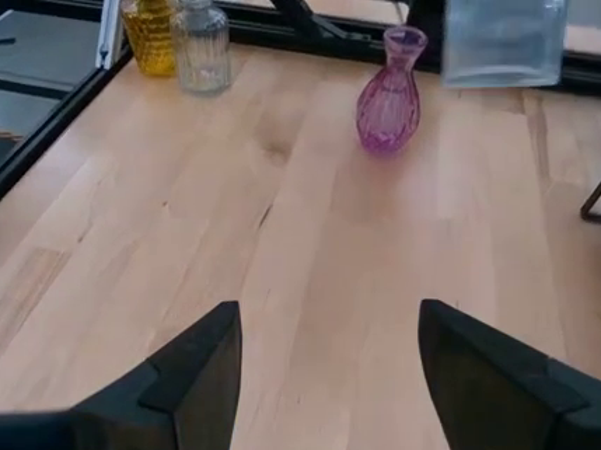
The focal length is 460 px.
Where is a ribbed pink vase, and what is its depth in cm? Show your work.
Location: (387, 117)
Edge pixels: (384, 153), (396, 27)
Span in the image = sqrt((396 - 384)**2 + (153 - 27)**2) = 127 px
Real span ~ 11.2 cm
Depth = focal length * real span / span in the image = 460 * 11.2 / 127 = 40.6 cm
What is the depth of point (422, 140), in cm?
46.9
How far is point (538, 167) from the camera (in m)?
0.45
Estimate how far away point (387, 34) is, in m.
0.38
